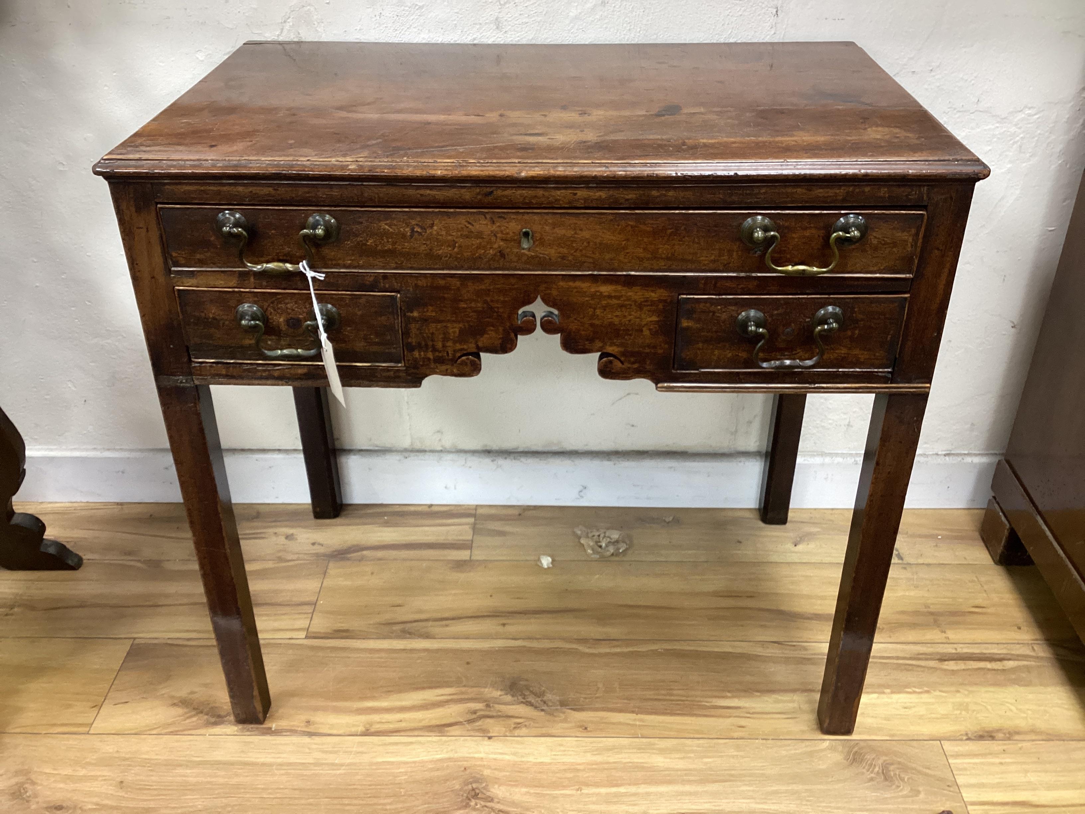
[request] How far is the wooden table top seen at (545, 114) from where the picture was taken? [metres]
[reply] 1.364
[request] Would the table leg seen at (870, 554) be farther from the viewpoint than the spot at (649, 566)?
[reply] No
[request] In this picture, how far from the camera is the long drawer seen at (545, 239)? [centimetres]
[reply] 129.1
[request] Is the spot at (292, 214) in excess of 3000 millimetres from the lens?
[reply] No
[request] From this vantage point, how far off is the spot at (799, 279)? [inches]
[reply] 51.2
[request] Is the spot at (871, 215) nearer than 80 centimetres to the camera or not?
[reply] No
